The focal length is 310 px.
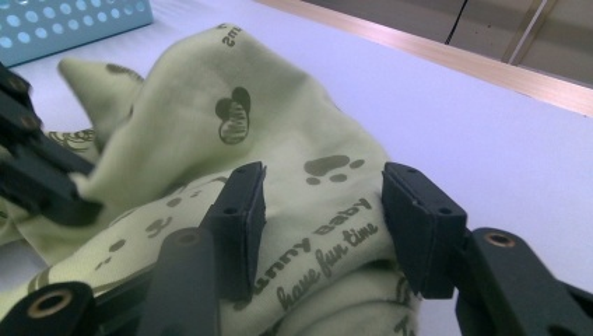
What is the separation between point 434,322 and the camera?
137 millimetres

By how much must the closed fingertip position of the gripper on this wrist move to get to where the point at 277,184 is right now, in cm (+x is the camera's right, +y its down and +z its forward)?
(-1.7, 0.1, 1.9)

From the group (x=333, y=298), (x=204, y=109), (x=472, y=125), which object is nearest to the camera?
(x=333, y=298)

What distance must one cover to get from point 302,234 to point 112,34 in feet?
1.24

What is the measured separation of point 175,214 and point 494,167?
8.19 inches

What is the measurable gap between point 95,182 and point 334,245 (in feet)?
0.32

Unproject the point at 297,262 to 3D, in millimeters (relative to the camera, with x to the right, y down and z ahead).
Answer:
(0, 26, 81)

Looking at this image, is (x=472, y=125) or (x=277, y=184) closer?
(x=277, y=184)

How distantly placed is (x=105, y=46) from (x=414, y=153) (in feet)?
1.11

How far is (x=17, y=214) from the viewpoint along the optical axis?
0.13 metres

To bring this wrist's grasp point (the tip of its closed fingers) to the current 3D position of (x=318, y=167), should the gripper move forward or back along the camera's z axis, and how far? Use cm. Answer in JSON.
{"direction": "forward", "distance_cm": 3.1}

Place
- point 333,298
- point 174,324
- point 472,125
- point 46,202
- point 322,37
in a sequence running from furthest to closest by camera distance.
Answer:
point 322,37 → point 472,125 → point 46,202 → point 333,298 → point 174,324

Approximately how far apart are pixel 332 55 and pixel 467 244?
0.938ft

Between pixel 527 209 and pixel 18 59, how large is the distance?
446 millimetres

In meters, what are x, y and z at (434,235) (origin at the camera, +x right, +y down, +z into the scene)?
(0.032, 0.016, 0.070)

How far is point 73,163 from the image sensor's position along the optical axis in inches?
4.96

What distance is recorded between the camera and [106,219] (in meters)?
0.13

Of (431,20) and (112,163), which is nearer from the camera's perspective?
(112,163)

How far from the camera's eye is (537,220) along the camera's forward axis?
179 millimetres

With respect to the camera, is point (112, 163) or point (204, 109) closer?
point (112, 163)

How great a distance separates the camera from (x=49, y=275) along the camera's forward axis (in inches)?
3.76

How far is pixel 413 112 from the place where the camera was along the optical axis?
25.1cm

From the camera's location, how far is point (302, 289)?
0.256ft

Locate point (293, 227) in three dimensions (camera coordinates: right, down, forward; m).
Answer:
(-0.001, 0.018, 0.091)

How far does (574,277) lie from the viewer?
15.6 cm

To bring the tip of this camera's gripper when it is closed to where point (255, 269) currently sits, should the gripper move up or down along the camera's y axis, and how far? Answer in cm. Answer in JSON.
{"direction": "down", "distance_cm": 2.0}

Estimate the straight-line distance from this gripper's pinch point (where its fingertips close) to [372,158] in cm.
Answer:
3.9
